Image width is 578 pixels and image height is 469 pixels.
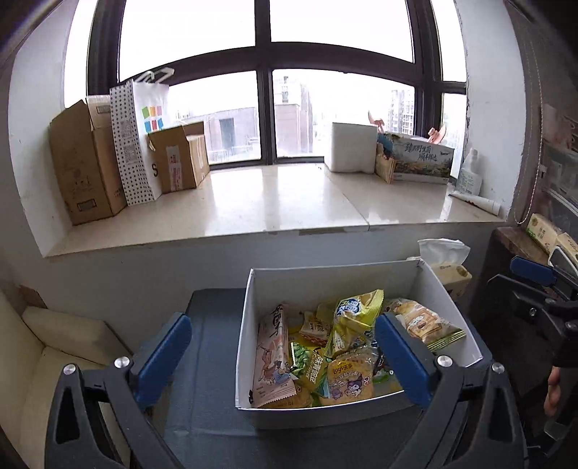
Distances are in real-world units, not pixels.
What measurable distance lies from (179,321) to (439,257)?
0.435 meters

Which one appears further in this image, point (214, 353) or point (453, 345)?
point (214, 353)

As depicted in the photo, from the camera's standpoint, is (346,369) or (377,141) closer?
(346,369)

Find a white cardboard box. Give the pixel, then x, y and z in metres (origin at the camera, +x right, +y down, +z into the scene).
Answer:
(325, 285), at (0.064, 0.056, 0.346)

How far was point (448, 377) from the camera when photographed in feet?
0.178

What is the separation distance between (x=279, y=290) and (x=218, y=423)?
0.231 meters

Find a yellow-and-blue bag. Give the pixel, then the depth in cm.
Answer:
(356,314), 28.0 cm

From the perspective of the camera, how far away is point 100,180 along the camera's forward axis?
0.453 m

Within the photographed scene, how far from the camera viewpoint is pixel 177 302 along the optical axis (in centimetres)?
47.8

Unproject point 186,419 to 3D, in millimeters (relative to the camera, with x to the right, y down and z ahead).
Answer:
(-144, 247, 229)

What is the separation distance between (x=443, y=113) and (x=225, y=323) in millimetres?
1141

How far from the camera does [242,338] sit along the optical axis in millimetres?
232

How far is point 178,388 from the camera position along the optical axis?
0.897 ft

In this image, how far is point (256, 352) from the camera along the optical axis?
0.301m

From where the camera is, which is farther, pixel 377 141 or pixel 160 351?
pixel 377 141

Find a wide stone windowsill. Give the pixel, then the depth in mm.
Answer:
(289, 195), 552 mm

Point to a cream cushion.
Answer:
[55, 343]

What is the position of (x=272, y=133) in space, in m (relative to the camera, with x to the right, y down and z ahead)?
(-0.050, -0.459, 0.789)

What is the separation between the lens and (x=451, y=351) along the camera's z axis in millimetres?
224

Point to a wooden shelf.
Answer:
(517, 238)

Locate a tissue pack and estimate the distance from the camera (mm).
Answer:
(446, 267), 361 mm

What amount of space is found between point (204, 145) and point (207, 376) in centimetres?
77.2

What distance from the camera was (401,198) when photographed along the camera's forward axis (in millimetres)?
539
